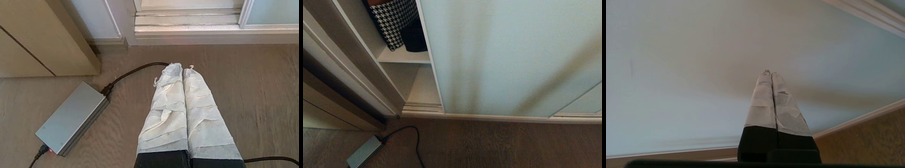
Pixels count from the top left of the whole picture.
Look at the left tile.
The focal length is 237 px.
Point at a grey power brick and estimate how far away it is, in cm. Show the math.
Position in the image: (73, 117)
Edges: (48, 147), (96, 90)
Size in pixels = √((96 − 48)² + (147 − 90)²) = 75 px
Real size ≈ 20.7 cm
Distance from the camera = focal length × real size ÷ size in pixels = 237 × 20.7 ÷ 75 = 65.4 cm
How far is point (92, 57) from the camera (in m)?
0.728
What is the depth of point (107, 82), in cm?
80.1
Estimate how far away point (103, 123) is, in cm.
73.5
